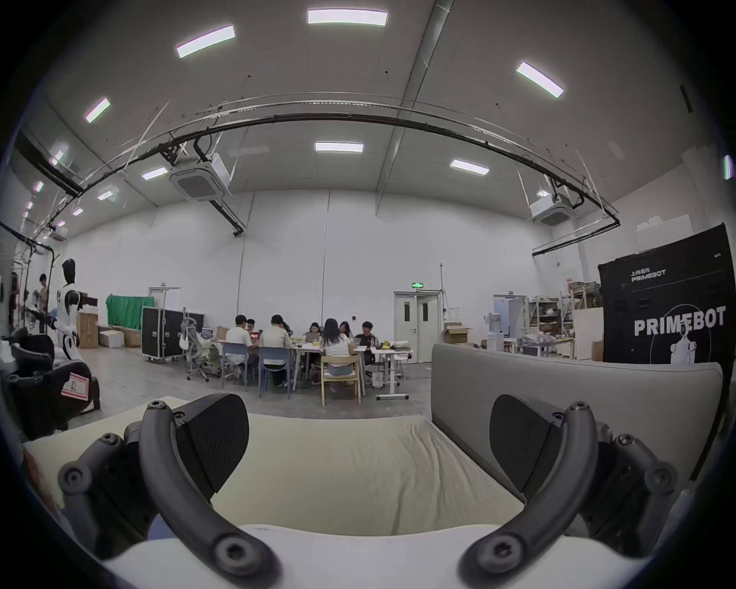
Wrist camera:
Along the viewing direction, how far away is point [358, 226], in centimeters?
Looks like 655.9 cm.
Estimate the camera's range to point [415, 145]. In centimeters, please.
Maybe 463.3 cm.
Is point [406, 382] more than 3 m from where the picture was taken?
Yes
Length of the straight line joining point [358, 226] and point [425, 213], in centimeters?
238.6 cm
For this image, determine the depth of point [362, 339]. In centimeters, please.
Somewhere near 432.7 cm.
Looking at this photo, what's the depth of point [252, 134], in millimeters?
Roughly 3914 mm.
